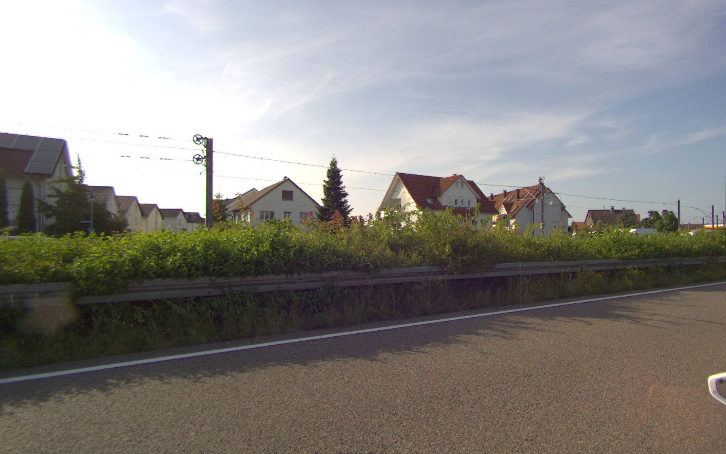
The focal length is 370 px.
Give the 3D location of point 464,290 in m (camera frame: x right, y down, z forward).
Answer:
(2.20, 1.29, 8.26)

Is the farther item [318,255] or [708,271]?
[708,271]

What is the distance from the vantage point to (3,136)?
32935 millimetres

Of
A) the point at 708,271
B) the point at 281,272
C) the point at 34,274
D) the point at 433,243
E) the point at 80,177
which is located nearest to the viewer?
the point at 34,274

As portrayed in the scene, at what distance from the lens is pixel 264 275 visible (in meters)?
5.98

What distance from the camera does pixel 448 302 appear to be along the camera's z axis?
24.2ft

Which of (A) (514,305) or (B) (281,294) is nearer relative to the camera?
(B) (281,294)

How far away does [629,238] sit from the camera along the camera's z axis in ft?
41.0

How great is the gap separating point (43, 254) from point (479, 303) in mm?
7376

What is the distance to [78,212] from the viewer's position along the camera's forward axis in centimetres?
2819

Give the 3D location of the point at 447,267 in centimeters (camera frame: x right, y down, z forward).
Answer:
(170, 75, 773)

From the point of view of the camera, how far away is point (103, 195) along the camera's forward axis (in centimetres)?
6300

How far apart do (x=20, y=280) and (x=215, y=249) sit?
2.22 meters

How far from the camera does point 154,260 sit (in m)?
5.16

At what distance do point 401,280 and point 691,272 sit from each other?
11731mm

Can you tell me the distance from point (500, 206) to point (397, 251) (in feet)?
225

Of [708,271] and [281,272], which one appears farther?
[708,271]

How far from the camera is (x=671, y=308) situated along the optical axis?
7.50 meters

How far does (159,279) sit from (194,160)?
17.9 metres

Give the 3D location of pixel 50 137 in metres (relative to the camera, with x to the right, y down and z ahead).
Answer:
(-29.76, -8.34, 35.12)

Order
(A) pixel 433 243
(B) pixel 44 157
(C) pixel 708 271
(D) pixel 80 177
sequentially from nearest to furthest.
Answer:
(A) pixel 433 243 < (C) pixel 708 271 < (D) pixel 80 177 < (B) pixel 44 157

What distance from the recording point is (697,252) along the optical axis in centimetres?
1432

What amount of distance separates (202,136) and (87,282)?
18.4 m
